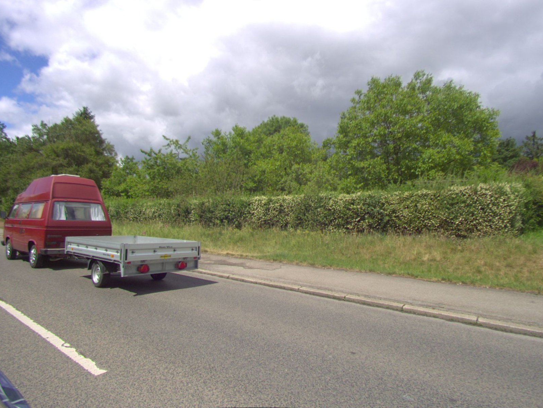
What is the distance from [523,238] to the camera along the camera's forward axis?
34.1 feet

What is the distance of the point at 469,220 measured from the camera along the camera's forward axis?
411 inches

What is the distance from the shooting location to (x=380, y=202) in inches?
471

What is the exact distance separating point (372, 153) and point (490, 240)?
361 inches

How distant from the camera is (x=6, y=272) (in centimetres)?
813

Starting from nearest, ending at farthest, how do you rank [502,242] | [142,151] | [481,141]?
[502,242]
[481,141]
[142,151]

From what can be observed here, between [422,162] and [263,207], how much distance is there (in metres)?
7.64

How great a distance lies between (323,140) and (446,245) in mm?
9497

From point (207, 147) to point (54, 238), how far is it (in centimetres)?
2059

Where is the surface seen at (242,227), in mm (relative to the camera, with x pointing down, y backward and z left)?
(1122, -16268, 1410)

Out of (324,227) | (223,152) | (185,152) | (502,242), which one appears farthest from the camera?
(223,152)

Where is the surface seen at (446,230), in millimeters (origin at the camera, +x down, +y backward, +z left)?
(791, -10816, -5465)

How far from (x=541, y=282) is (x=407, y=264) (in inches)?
117

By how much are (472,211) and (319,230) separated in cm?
511

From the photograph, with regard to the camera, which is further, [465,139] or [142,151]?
[142,151]

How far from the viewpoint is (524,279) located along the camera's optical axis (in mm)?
8021

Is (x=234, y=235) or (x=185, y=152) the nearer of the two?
(x=234, y=235)

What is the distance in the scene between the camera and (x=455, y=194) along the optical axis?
1069cm

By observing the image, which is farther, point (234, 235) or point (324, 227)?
point (234, 235)

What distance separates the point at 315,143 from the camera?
22.7 metres

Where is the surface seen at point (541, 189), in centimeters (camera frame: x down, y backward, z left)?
(-54, -1301, -1003)

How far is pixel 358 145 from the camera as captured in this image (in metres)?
16.9

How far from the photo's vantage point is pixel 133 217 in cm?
2190
